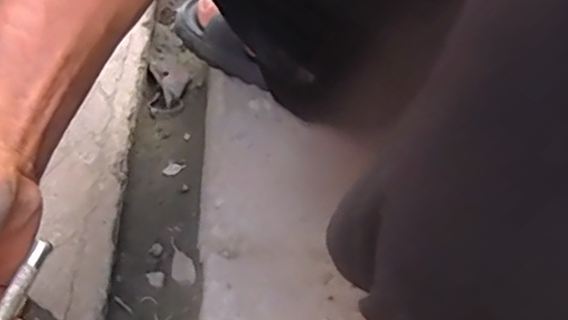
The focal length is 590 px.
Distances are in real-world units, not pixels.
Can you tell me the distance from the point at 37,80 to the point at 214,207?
27.6 cm

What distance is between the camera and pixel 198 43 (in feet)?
2.12

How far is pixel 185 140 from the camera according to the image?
0.65m

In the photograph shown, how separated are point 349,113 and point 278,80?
73 mm

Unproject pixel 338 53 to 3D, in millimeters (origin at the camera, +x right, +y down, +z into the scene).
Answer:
(41, -88, 533)

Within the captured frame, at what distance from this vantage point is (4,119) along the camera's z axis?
266 mm

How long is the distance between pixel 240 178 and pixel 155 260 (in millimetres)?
111

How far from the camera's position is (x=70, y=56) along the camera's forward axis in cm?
29.9

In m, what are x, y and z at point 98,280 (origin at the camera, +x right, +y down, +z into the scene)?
(-0.151, 0.099, 0.460)

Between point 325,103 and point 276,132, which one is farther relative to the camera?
point 276,132

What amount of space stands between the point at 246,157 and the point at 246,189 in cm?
4.0

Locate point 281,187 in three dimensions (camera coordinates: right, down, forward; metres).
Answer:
(-0.005, 0.026, 0.558)

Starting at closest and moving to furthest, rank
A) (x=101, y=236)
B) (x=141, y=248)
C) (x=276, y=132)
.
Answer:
1. (x=101, y=236)
2. (x=141, y=248)
3. (x=276, y=132)

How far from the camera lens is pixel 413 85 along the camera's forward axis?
506 mm

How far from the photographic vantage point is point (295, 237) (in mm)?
529

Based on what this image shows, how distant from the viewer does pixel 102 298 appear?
452 millimetres

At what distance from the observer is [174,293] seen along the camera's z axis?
51.1 centimetres

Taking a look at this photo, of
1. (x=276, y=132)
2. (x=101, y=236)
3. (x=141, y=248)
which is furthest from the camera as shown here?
(x=276, y=132)

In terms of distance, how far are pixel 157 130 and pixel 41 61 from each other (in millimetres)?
362

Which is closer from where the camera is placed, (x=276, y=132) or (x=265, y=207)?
(x=265, y=207)

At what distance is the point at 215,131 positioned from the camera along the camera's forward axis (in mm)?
594

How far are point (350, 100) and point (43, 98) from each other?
29.8 centimetres
